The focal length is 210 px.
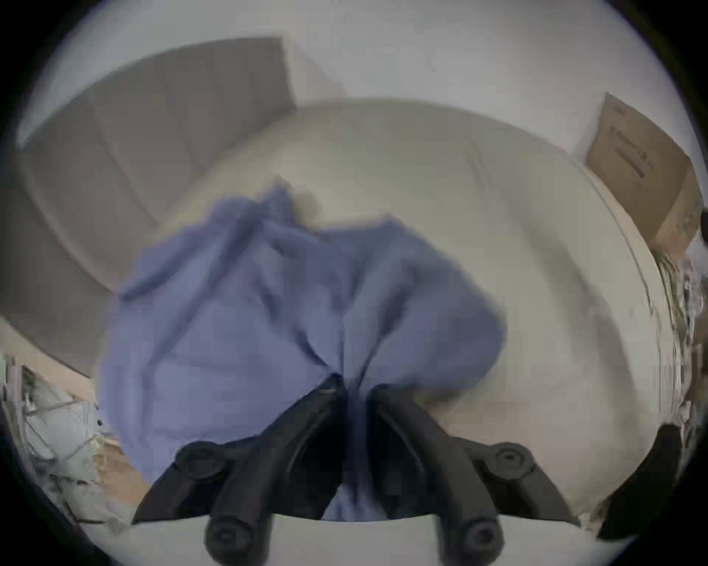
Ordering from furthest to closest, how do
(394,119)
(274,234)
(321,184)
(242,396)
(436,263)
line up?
(394,119) → (321,184) → (274,234) → (436,263) → (242,396)

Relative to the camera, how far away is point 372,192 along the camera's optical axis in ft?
0.823

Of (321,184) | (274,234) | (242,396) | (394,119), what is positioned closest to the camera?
(242,396)

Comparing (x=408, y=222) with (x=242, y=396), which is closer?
(x=242, y=396)

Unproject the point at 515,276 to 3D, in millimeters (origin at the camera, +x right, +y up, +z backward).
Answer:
(167, 8, -176)

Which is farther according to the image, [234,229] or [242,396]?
[234,229]

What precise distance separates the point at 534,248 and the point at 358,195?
0.234 m

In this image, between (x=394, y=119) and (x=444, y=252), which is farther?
(x=394, y=119)

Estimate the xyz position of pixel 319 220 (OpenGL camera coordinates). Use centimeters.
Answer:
(-4.0, 7.2, -22.7)

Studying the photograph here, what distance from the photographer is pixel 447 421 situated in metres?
0.118

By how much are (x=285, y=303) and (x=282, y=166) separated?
27.5 centimetres

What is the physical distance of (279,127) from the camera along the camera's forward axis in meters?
0.479

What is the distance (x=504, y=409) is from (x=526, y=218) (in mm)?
256

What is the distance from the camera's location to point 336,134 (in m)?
0.380

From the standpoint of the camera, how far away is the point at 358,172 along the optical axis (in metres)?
0.279

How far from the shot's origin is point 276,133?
445 millimetres

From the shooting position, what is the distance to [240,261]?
193 millimetres

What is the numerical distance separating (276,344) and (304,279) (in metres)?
0.060

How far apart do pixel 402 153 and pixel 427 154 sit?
4.7cm

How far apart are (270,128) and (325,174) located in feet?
1.399

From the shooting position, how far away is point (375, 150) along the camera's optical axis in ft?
1.054

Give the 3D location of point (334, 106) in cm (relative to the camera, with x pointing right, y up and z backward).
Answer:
(-7.2, 64.0, -57.7)

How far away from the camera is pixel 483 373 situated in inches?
5.13
